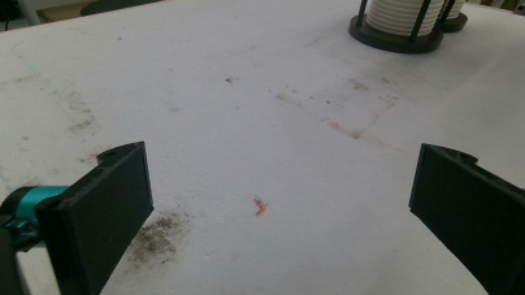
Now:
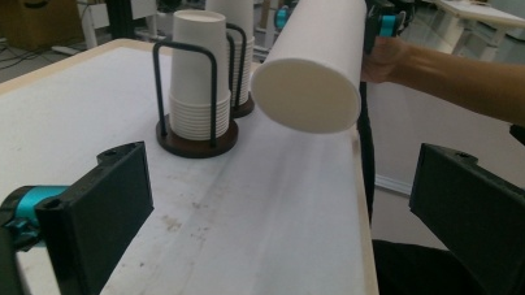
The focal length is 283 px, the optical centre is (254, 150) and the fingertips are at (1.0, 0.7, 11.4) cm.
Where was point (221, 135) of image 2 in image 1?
[423, 35]
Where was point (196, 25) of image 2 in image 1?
out of view
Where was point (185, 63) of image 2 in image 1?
out of view
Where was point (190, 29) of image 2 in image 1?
out of view
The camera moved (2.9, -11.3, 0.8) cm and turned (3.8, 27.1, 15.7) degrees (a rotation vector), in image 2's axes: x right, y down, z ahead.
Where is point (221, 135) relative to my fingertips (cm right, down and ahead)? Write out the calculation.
Match in image 1: (423, 35)
Lens distortion: small
Corrected for the turn = (423, 35) rotated by (-3.8, -27.1, -15.7) degrees = (244, 50)
Shift in y = 50 - 135 = -85 px
Pixels from centre = 50 - 150 = -100 px
Depth = (focal length * move down - pixels from centre * move ahead) / shift = (283 * (-11.3) - (-100) * 0.8) / (-85) = (-3197.9 - (-80)) / (-85) = -3117.9 / (-85) = 36.7 cm
Right of the camera = (x - centre x) * depth / focal length = (221 - 254) * 36.7 / 283 = -4.3 cm
Down from the camera = (y - centre y) * depth / focal length = (135 - 150) * 36.7 / 283 = -1.9 cm
From the fingertips = (right, down, depth) - fingertips = (-4.3, -1.9, 36.7) - (1.0, 0.7, 11.4) = (-5.3, -2.6, 25.3) cm
Would the fingertips close on that exact spot? no
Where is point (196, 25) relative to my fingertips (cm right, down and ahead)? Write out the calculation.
Match in image 1: out of view, so can't triangulate
Depth by eye ~ 28.4 cm
Right of the camera ~ -5.8 cm
Down from the camera ~ -12.7 cm
From the fingertips = (right, down, depth) - fingertips = (-5.8, -12.7, 28.4) - (1.0, 0.7, 11.4) = (-6.8, -13.4, 17.0) cm
Would the fingertips close on that exact spot? no
